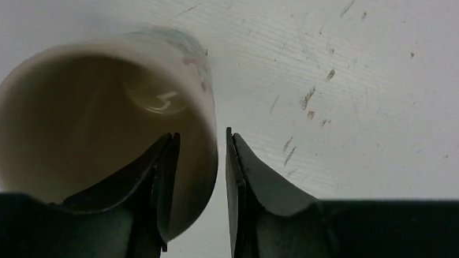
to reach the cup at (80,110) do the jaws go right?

no

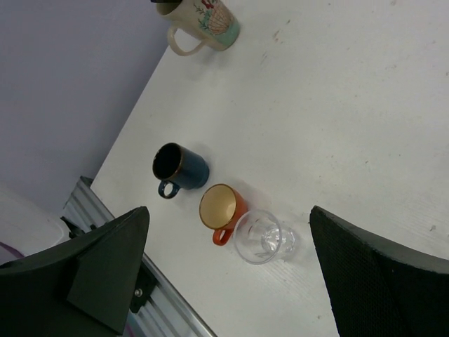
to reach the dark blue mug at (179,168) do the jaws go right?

no

